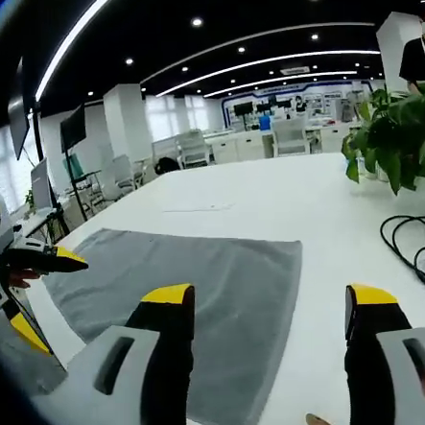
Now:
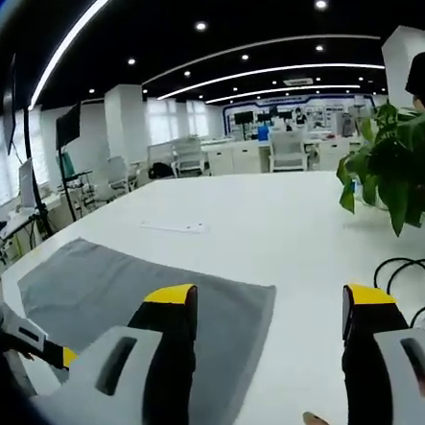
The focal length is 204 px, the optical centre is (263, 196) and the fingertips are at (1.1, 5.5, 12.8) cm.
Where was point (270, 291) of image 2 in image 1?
[296, 246]
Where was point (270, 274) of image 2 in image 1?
[293, 234]
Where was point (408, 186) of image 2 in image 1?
[400, 153]
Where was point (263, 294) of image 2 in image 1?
[290, 248]
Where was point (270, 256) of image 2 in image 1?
[290, 221]
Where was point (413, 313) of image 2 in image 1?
[414, 253]
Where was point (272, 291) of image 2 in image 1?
[299, 246]
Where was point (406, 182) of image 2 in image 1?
[398, 150]
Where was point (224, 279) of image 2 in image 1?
[255, 241]
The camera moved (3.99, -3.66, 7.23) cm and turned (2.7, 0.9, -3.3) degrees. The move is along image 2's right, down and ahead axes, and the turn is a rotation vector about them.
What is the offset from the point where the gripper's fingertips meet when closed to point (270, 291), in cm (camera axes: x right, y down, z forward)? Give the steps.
Match in image 1: (296, 246)
Lens distortion: too large to triangulate
Depth by eye ~ 29.6 cm
Right of the camera ~ 1.1 cm
Down from the camera ~ 15.1 cm
Offset = (right, down, depth) - fingertips = (1.1, 15.1, 29.6) - (1.1, 5.5, 12.8) = (0.0, 9.6, 16.8) cm
Between the fingers? no
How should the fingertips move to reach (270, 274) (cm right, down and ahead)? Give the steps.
Match in image 1: (293, 234)
Lens distortion: too large to triangulate
Depth by eye ~ 33.6 cm
Right of the camera ~ 1.2 cm
Down from the camera ~ 13.6 cm
Offset = (right, down, depth) - fingertips = (1.2, 13.6, 33.6) - (1.1, 5.5, 12.8) = (0.1, 8.1, 20.8) cm
Between the fingers? no
